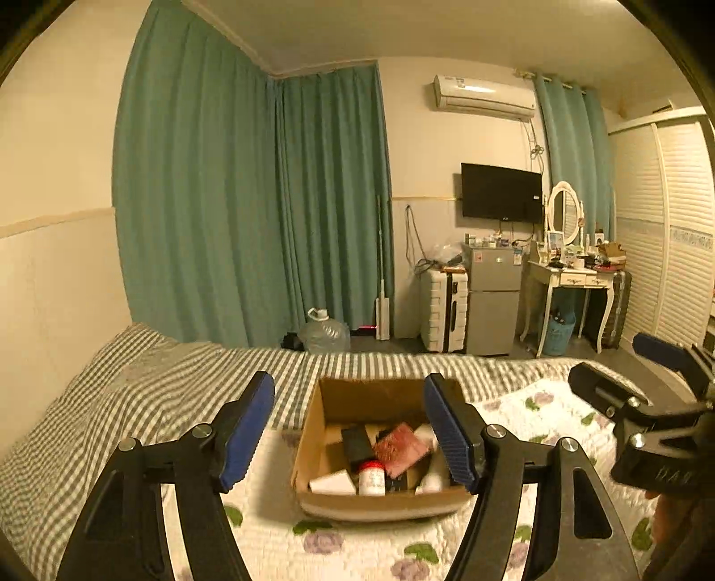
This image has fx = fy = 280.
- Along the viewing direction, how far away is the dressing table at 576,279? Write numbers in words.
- one hundred forty-eight centimetres
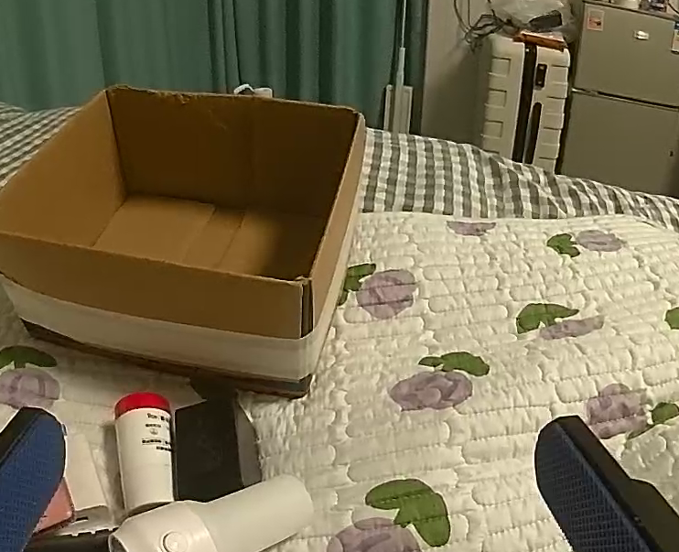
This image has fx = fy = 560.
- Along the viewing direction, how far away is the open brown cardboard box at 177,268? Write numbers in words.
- twenty-nine centimetres
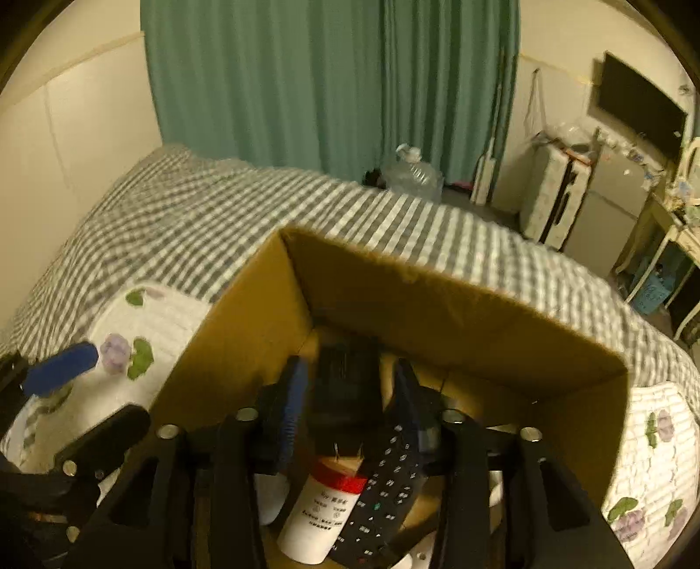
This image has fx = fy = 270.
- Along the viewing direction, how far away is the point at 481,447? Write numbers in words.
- six centimetres
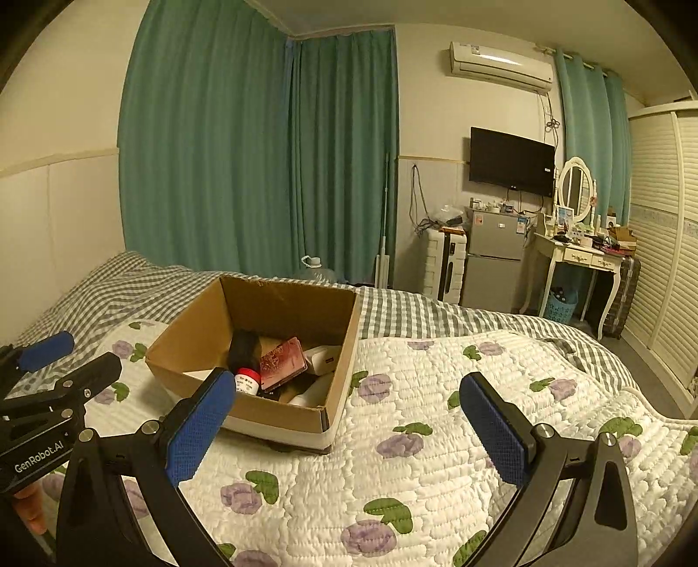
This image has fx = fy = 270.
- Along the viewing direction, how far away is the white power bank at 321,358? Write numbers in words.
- thirty-three centimetres
